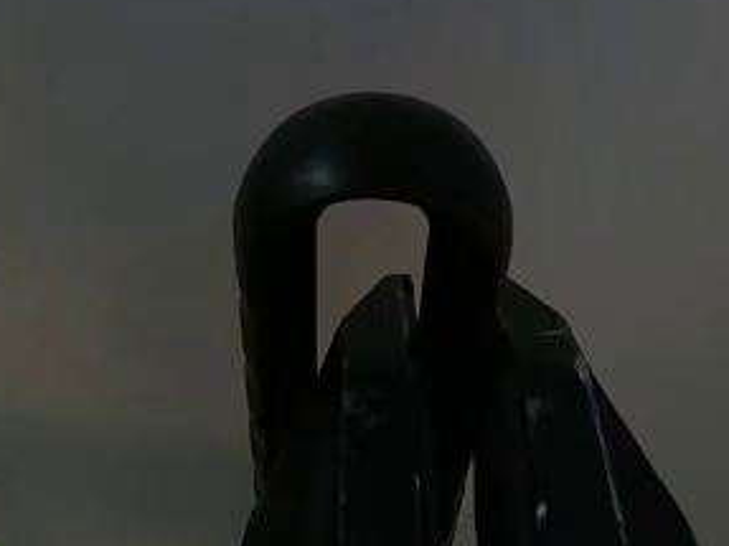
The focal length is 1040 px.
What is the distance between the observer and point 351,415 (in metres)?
0.082

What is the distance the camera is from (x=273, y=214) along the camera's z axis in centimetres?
8.3

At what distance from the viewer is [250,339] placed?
94mm

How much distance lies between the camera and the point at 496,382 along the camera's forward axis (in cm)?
8.7

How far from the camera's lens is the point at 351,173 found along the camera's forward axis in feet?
0.263
